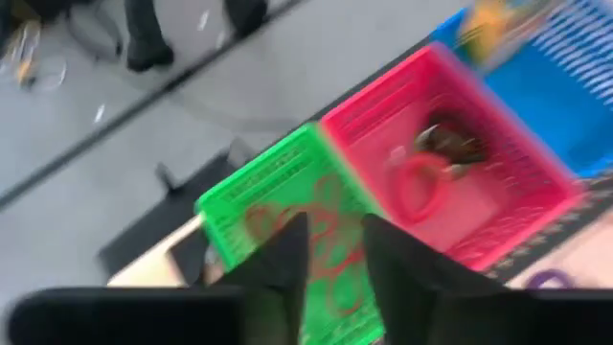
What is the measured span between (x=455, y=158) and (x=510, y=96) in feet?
0.269

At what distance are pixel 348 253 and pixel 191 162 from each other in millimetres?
1298

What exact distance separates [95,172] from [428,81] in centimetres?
168.5

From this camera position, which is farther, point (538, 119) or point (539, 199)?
point (538, 119)

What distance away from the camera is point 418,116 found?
0.287m

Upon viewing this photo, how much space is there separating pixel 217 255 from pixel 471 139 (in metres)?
0.330

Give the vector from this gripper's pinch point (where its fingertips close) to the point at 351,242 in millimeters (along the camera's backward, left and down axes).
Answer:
(-157, -26, 39)

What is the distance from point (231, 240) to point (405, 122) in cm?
18.7

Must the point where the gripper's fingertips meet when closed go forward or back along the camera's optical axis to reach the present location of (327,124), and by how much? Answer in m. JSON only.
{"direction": "forward", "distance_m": 0.137}

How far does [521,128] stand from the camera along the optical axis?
216mm

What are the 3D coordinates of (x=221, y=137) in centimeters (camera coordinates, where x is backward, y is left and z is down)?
(-143.0, 40.2, -17.5)

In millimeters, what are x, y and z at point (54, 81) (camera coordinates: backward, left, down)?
(-1703, 1416, -519)

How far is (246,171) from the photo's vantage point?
0.244m

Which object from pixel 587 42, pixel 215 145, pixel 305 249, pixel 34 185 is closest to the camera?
pixel 305 249

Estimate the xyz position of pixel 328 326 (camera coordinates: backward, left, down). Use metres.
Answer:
(-0.254, -0.016, 0.124)

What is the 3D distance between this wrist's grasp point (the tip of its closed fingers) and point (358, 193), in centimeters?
11.9

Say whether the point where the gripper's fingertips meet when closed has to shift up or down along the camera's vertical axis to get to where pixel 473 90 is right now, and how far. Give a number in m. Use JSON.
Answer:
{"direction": "up", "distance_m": 0.083}

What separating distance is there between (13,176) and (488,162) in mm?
2129

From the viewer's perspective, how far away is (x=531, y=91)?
0.276 m

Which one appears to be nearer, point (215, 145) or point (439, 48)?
point (439, 48)

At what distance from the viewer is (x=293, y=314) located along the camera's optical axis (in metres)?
0.074

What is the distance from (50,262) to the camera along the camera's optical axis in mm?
1410

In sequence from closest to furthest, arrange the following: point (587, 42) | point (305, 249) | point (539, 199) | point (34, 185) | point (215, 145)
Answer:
point (305, 249) < point (539, 199) < point (587, 42) < point (215, 145) < point (34, 185)

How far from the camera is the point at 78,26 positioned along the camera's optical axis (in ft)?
5.603

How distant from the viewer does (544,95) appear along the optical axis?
27.3 centimetres

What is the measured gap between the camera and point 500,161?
0.808ft

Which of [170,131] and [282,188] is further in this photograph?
[170,131]
